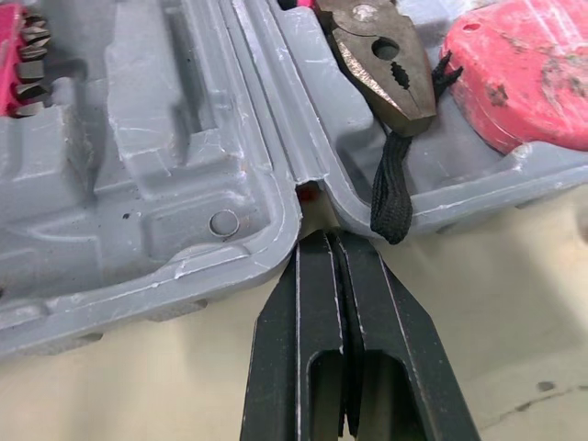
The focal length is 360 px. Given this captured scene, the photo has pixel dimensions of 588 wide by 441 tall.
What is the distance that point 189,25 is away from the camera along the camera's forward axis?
110 millimetres

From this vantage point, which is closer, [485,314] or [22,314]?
[22,314]

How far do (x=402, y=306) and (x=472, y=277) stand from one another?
5.3 cm

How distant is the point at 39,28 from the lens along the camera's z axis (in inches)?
4.38

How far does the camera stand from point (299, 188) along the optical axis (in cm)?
8.6

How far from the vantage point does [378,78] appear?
0.328ft

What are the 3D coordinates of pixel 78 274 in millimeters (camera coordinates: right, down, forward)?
(-56, 14, 92)

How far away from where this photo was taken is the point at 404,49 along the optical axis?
0.10 metres

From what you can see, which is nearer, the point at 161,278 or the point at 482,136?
the point at 161,278

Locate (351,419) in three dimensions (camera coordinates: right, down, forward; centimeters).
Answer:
(1.0, 3.5, 6.3)

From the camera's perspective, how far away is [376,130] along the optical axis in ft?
0.34

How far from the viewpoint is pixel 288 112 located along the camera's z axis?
0.09 metres

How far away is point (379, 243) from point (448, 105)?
49 millimetres

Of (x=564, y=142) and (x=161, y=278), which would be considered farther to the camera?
(x=564, y=142)

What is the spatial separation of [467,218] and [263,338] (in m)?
0.06

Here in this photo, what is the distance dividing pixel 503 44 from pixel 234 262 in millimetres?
97

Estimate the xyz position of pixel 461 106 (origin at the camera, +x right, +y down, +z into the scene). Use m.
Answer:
(0.051, -0.035, 0.111)

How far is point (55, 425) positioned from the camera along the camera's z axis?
0.304 ft

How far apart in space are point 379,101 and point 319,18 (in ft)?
0.12

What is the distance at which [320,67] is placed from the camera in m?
0.10

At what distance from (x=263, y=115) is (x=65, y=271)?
65mm
